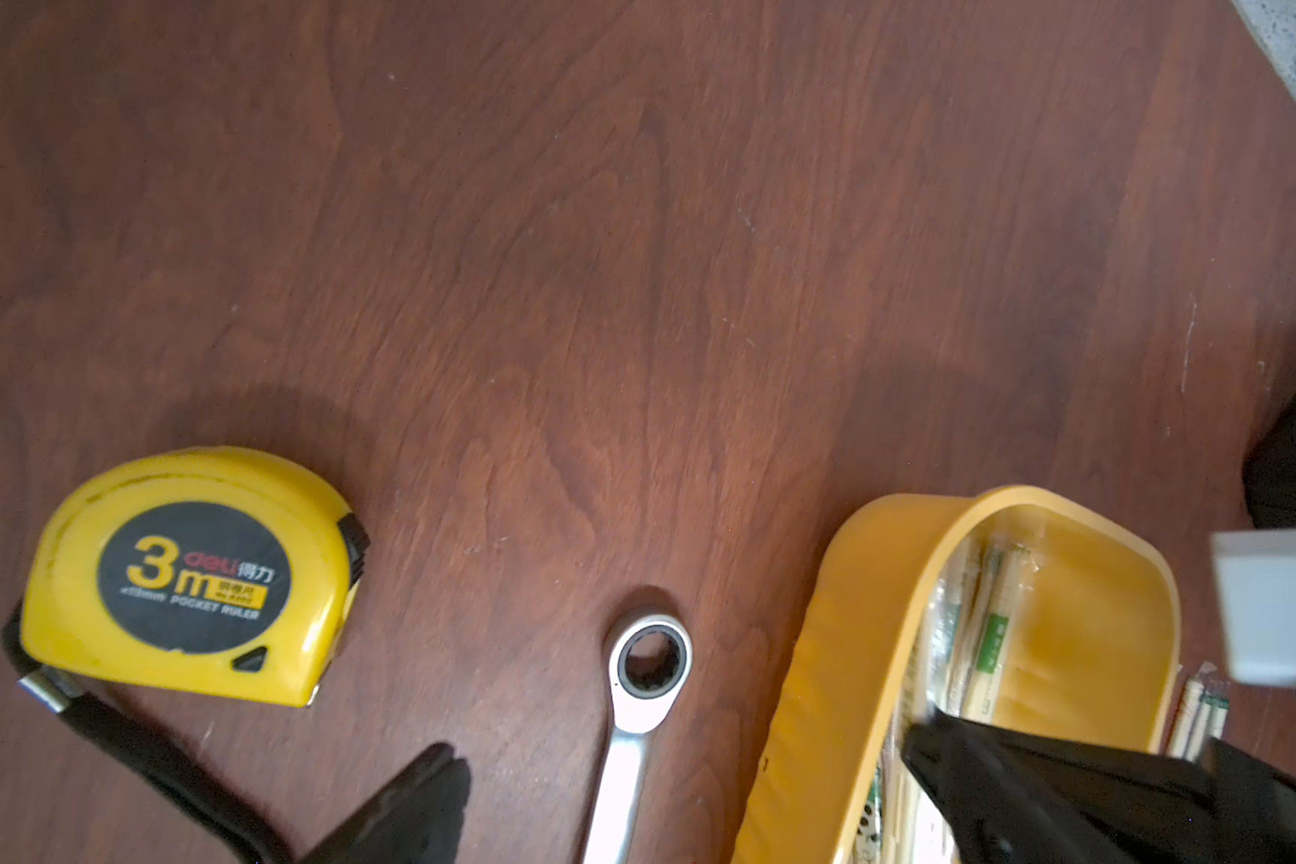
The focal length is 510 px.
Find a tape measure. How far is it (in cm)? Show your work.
Pixel: (202, 558)
Edge pixels: (179, 689), (212, 447)
Apparent size = sqrt((212 - 179)^2 + (689 - 447)^2) = 244 px
Physical size ≈ 5.4 cm
Distance from the camera = focal length * physical size / apparent size = 510 * 5.4 / 244 = 11.3 cm
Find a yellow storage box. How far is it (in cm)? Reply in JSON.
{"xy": [1087, 687], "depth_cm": 25.0}
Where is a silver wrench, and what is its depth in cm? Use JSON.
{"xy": [644, 684], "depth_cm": 18.5}
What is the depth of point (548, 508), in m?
0.172
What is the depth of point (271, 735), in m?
0.147
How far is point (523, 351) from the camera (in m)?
0.165
